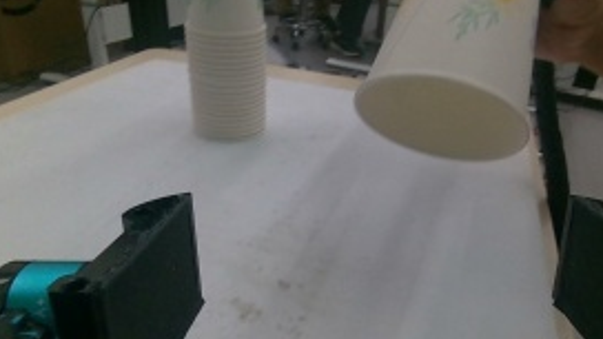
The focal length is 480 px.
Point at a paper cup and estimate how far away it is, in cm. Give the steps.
Location: (444, 91)
Edges: (384, 46), (530, 57)
Span in the image = √((530 − 384)² + (57 − 46)²) = 146 px
Physical span ≈ 5.7 cm
Distance = focal length × physical span ÷ span in the image = 480 × 5.7 ÷ 146 = 18.7 cm
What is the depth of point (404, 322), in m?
0.279
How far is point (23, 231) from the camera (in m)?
0.320
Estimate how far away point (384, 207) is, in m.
0.385
